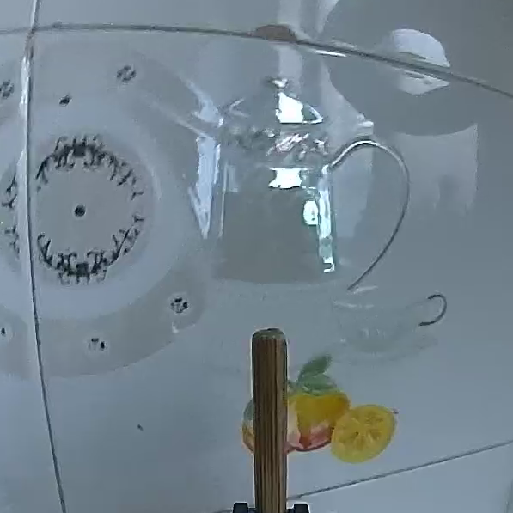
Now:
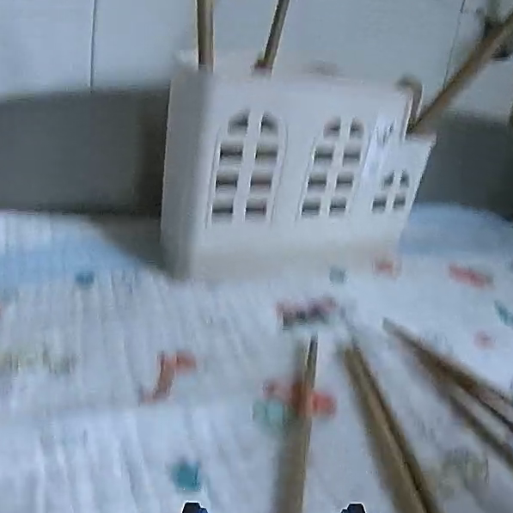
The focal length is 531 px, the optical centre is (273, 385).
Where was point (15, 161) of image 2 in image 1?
out of view
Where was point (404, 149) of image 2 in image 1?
out of view
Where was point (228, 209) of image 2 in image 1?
out of view
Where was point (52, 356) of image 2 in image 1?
out of view
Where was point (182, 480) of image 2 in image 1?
out of view
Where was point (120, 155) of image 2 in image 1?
out of view
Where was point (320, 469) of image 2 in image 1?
out of view
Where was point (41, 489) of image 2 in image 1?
out of view
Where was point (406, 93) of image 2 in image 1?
out of view
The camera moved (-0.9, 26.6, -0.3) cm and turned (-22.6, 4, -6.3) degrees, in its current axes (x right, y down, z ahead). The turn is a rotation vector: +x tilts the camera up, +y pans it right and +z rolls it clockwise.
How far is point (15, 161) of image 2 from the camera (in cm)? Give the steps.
Match in image 1: out of view, so can't triangulate
Depth: about 32.2 cm
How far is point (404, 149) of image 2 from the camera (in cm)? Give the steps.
Match in image 1: out of view, so can't triangulate
Depth: about 33.8 cm
